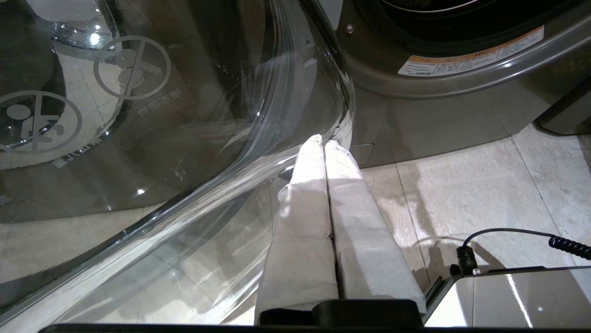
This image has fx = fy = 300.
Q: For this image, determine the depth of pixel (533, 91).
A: 589 mm
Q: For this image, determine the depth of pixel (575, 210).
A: 746 mm
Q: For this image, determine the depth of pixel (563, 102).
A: 730 mm
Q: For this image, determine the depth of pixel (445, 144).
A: 758 mm
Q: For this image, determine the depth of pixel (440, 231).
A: 748 mm
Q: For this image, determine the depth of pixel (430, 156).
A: 807 mm
